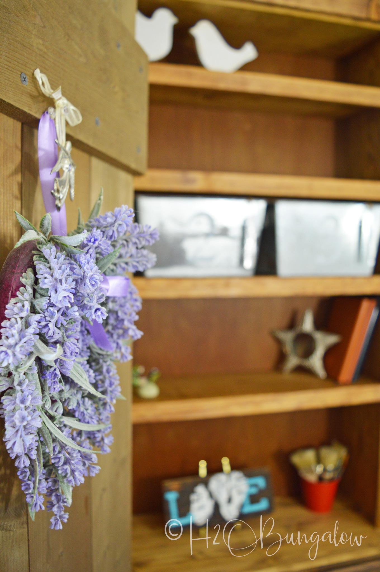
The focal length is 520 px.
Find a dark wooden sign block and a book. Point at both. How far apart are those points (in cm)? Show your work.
Dark wooden sign block: at (218, 497), depth ≈ 112.6 cm
Book: at (352, 336), depth ≈ 116.8 cm
Difference across the image ≈ 46.2 cm
Depth difference = 116.8 − 112.6 = 4.2 cm
Straight-line distance = √(difference across the image² + depth difference²) = √(46.2² + 4.2²) = 46.4 cm
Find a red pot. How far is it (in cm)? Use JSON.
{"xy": [320, 494], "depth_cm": 120.1}
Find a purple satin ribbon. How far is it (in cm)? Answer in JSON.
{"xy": [60, 215], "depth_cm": 64.5}
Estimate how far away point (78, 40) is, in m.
0.692
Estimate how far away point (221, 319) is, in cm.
126.5
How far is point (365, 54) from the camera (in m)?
1.202
